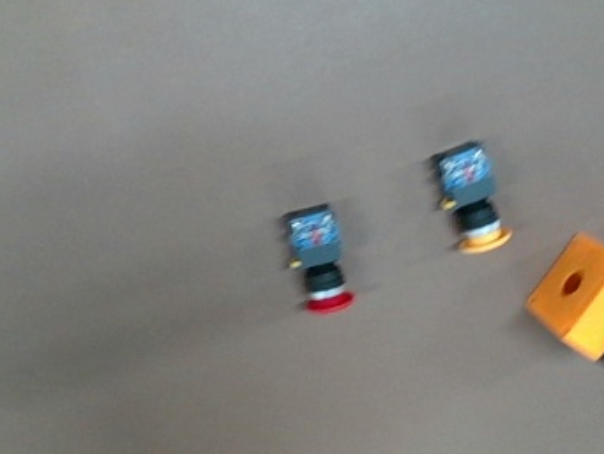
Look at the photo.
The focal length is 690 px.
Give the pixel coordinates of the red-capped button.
(318, 260)

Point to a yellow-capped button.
(470, 196)

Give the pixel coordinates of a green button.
not in frame

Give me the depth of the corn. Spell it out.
not in view

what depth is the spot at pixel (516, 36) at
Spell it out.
five hundred two millimetres

